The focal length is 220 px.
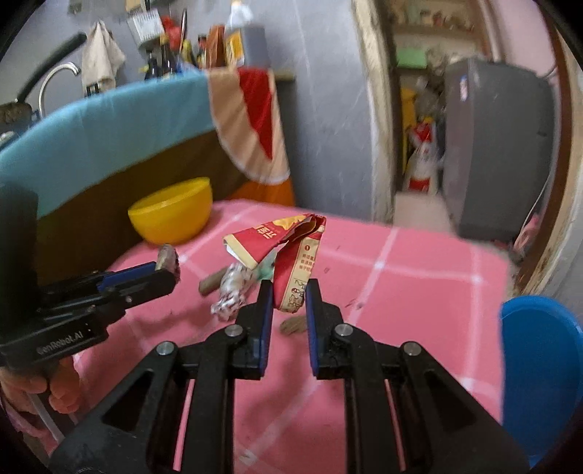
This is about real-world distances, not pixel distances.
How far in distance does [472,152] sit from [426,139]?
1.844 ft

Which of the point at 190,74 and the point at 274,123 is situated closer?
the point at 190,74

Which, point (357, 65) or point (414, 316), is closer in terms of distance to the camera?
point (414, 316)

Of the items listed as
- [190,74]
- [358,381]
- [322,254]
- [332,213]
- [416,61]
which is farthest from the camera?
[416,61]

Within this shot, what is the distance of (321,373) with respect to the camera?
63mm

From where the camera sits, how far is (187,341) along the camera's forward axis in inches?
6.56

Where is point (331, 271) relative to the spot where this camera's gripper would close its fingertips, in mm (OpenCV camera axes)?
(43, 3, 90)

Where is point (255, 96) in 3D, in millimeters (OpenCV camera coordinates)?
(-68, -290, 412)

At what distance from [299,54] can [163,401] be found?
69.6cm

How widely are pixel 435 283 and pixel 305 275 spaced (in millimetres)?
140

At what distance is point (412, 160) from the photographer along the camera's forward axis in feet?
4.098

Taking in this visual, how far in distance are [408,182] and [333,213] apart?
3.060 feet

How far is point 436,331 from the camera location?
0.418ft

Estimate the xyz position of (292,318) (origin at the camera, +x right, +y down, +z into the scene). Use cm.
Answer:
(0.4, 7.2, 17.7)

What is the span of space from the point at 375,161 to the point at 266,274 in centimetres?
49.7

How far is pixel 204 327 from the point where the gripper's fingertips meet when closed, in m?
0.104

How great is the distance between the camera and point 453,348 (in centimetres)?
10.9

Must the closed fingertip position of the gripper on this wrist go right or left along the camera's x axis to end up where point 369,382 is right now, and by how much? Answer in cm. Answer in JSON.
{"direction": "right", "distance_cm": 2.2}

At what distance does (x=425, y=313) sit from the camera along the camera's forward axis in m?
0.146

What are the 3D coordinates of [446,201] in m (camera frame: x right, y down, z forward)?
(0.929, -0.180, 1.056)

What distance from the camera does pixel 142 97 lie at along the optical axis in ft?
0.728

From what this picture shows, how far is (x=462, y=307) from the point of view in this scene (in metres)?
0.132

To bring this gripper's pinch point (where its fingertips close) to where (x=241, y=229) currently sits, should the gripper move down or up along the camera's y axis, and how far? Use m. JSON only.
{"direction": "up", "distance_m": 0.041}

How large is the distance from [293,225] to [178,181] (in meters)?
0.334

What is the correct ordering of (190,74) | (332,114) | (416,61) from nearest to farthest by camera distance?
(190,74) → (332,114) → (416,61)

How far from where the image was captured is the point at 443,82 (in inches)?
33.44

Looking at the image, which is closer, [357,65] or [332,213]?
[357,65]
